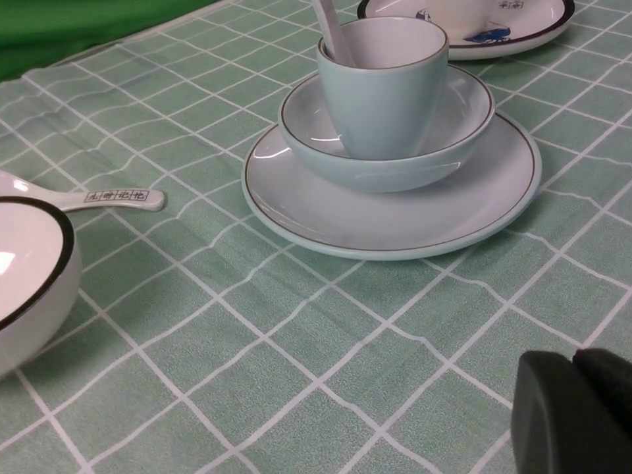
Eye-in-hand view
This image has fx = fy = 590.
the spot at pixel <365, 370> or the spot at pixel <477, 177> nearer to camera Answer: The spot at pixel <365, 370>.
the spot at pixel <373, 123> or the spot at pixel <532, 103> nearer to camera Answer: The spot at pixel <373, 123>.
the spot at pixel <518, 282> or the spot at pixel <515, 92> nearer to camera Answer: The spot at pixel <518, 282>.
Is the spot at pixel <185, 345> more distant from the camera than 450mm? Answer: No.
